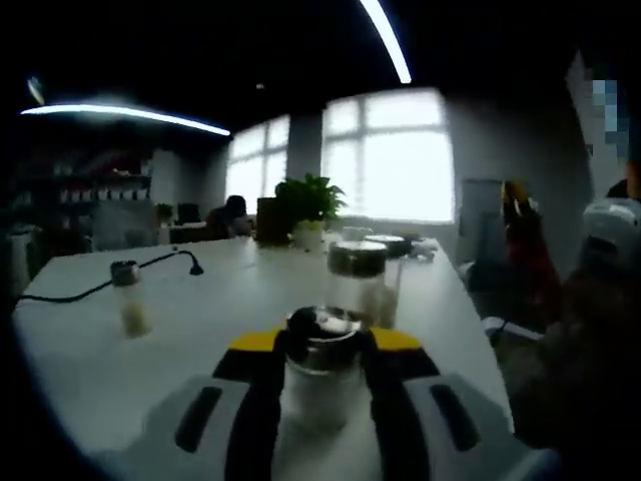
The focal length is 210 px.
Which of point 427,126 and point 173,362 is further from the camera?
point 427,126

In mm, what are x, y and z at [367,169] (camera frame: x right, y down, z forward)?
(528, -892, 2588)

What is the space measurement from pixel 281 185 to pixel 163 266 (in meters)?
0.732

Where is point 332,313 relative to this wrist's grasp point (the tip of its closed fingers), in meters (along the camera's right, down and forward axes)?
(0.006, -0.004, 0.002)

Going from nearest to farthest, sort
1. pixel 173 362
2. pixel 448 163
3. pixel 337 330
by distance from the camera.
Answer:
1. pixel 337 330
2. pixel 173 362
3. pixel 448 163

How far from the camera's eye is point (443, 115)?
78.28 inches

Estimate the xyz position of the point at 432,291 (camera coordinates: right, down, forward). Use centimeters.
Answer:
(23.3, 11.5, 41.1)

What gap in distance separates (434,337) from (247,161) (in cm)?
427.9

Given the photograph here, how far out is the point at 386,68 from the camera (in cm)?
207.0

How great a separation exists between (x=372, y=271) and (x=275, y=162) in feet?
11.804

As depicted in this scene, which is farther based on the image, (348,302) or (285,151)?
(285,151)

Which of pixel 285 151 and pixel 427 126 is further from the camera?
pixel 285 151

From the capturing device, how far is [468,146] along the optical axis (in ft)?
6.217

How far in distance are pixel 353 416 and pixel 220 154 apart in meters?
5.323

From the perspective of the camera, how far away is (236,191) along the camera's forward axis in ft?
13.045

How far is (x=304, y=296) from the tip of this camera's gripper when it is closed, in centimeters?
26.3

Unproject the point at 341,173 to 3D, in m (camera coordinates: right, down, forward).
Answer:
(0.201, -0.886, 2.775)

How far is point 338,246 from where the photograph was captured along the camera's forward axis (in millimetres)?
188

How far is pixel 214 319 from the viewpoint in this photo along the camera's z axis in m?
0.252

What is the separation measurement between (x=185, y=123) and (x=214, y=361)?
4021mm

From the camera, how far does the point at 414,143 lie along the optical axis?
223.7 centimetres

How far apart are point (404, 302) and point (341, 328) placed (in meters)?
0.285

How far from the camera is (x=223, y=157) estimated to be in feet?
13.849

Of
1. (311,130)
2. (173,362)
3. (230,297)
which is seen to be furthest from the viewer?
(311,130)

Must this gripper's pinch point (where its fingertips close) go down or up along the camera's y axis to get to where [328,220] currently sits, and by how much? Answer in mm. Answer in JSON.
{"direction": "up", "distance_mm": 143}

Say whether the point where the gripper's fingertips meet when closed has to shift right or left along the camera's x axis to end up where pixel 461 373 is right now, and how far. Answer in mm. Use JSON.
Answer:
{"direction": "right", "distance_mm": 139}

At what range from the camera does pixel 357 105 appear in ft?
8.383
